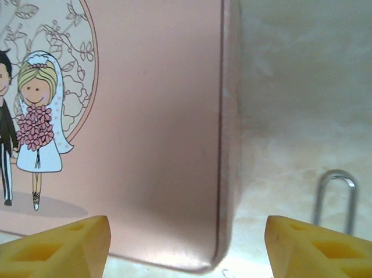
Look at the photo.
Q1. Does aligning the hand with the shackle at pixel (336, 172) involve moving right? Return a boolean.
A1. true

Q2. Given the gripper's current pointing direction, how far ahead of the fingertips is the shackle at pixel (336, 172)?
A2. 64 mm forward.

